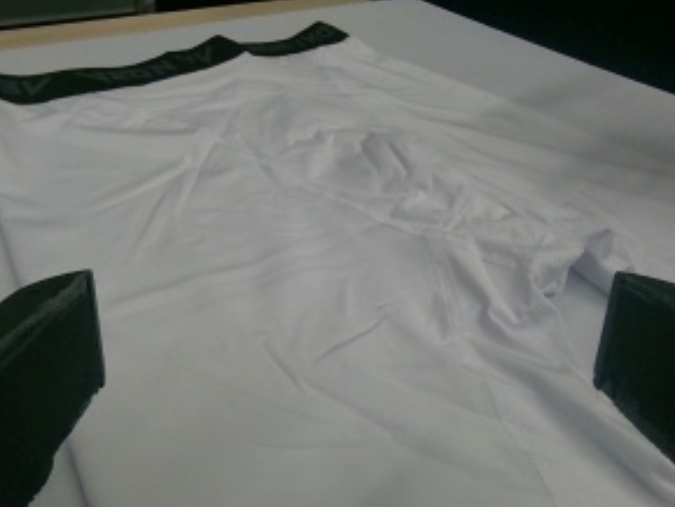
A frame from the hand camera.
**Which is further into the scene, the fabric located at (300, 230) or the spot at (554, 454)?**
The fabric located at (300, 230).

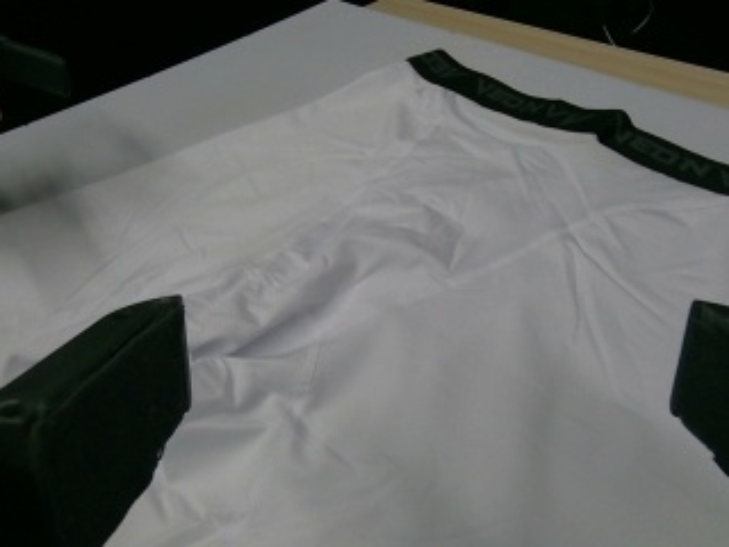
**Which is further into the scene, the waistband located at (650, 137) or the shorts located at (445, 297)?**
The waistband.

